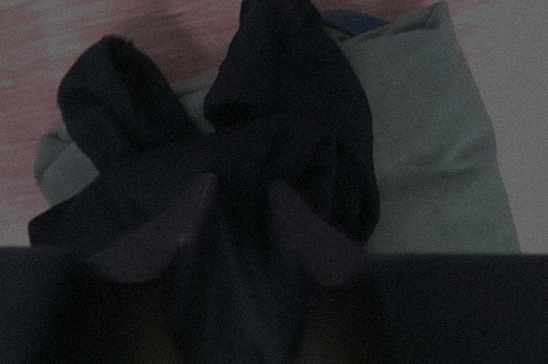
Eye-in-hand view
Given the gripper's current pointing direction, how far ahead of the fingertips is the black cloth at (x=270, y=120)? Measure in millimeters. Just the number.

14

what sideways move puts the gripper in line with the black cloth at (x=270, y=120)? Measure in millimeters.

10 right

